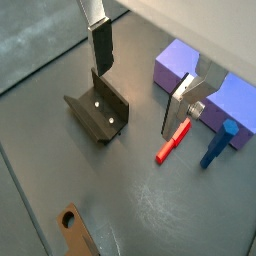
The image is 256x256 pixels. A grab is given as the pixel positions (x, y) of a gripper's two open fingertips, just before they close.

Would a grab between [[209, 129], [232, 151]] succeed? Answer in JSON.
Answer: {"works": true}

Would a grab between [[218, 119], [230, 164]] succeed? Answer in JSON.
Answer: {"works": true}

